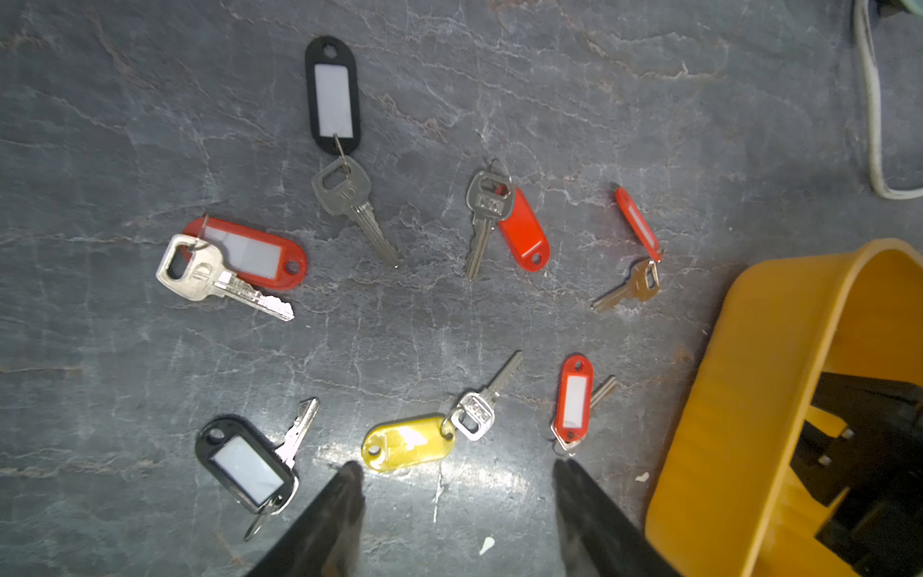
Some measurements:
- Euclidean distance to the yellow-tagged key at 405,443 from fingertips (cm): 8.2
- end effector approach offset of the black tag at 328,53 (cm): 11.6
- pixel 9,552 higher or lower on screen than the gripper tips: lower
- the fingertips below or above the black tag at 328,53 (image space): below
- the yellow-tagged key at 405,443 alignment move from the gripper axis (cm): 2.8 to the left; 5.5 down
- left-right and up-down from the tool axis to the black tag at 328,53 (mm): 59 to the left; 112 up
